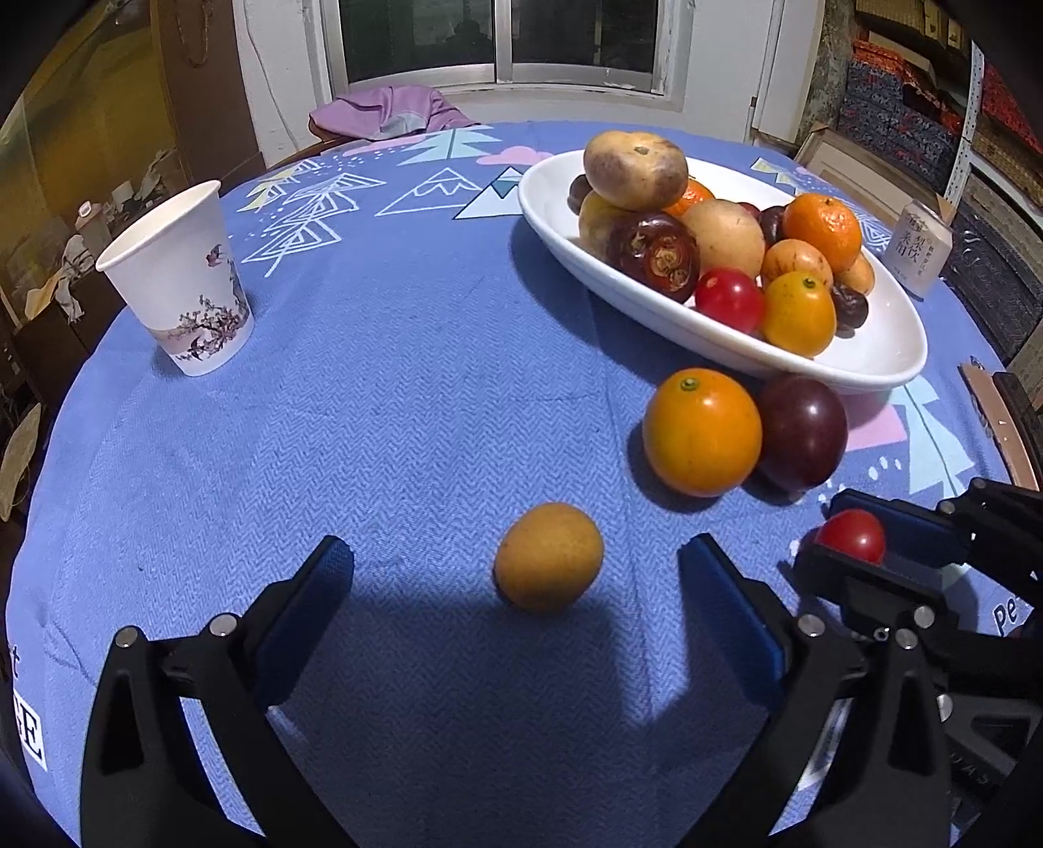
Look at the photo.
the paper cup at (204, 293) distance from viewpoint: 135 millimetres
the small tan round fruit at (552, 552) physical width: 29 millimetres
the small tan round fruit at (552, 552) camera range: 91 millimetres
